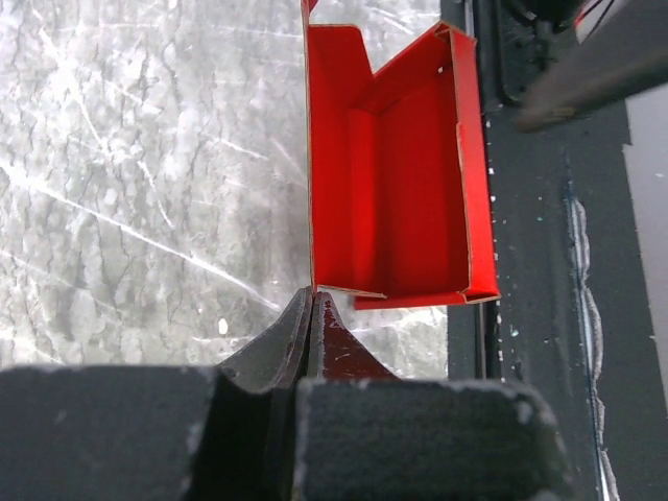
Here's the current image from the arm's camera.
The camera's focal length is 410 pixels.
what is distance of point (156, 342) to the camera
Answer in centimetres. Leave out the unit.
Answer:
21.7
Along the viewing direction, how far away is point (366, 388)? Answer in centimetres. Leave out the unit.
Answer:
3.3
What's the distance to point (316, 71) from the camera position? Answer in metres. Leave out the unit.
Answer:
0.185
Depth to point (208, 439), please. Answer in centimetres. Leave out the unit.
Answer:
3.7
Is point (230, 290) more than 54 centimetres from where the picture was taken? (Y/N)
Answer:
N.
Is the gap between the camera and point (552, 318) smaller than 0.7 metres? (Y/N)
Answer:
Y.
